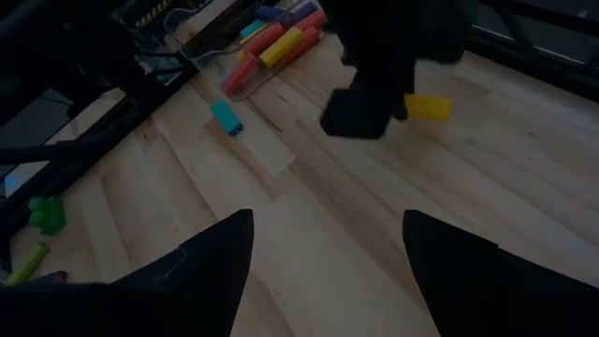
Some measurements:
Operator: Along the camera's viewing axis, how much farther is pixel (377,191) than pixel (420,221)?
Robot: about 25.4cm
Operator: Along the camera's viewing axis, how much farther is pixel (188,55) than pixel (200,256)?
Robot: about 52.0cm
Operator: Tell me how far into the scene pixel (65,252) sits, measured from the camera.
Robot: about 48.1cm
